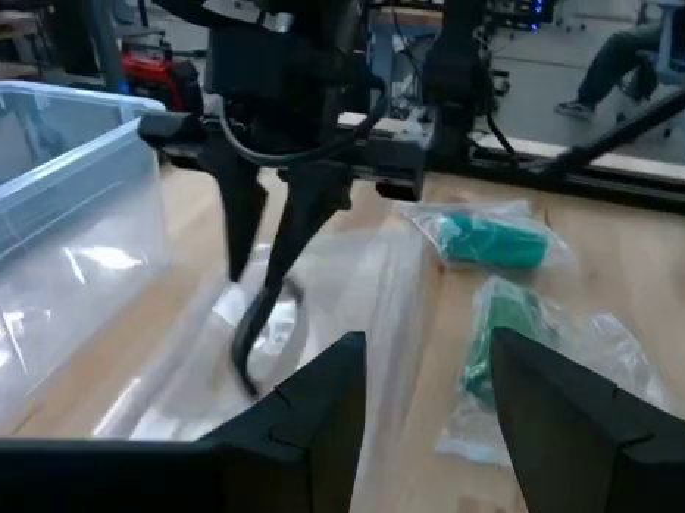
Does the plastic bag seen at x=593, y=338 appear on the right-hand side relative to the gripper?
Yes
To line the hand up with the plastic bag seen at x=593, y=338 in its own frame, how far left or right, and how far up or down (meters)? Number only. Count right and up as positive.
[0.175, -0.143]
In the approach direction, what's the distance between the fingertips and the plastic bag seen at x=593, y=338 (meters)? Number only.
0.272
